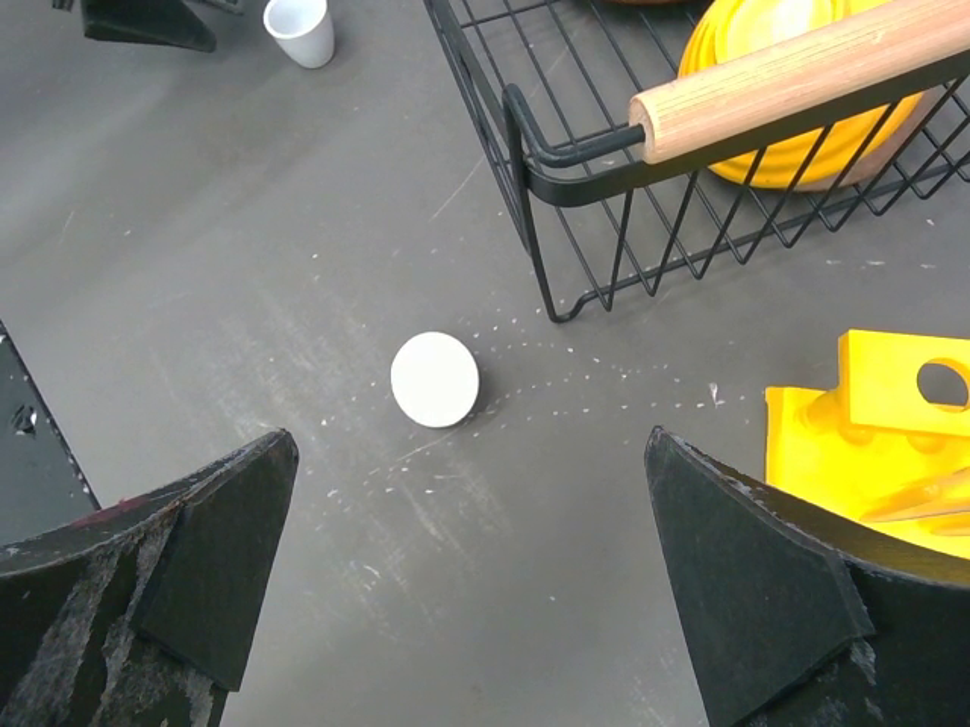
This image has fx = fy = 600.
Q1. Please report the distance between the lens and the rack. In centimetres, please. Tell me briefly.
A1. Looks like 40.0 cm.

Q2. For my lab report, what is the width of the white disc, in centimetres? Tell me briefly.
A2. 5.1 cm wide.

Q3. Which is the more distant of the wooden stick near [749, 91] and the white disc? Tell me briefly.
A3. Looks like the white disc.

